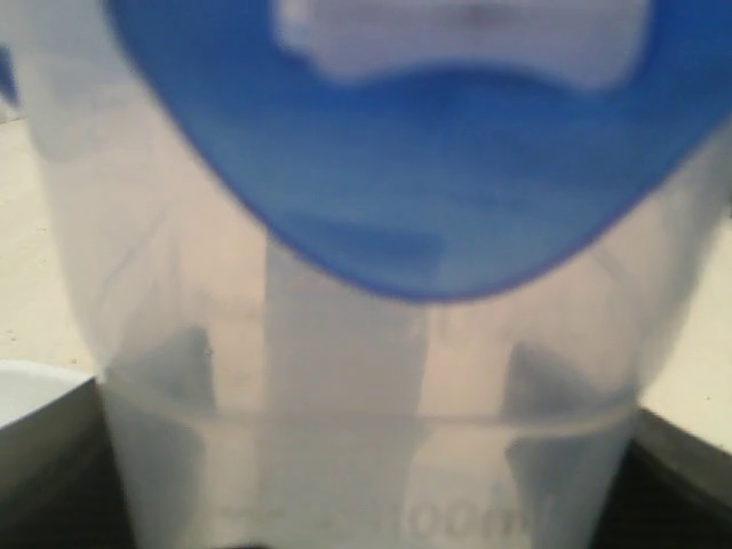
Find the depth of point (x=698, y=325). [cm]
36 cm

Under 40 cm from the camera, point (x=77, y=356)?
yep

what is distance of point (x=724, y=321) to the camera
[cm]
37 cm

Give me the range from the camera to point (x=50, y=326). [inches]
11 in

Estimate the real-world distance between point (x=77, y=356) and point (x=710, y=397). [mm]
312 mm

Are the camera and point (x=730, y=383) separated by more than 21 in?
nope

